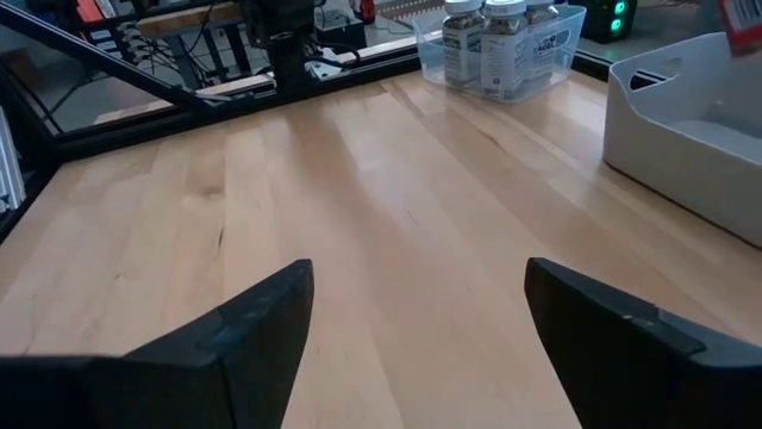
Prompt: To put the white-capped jar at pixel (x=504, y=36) where the stray packet is, should it go right or left in the photo?
Response: right

Prompt: Would the gripper's fingertips pass the stray packet on a forward move of 24 inches?
Response: yes

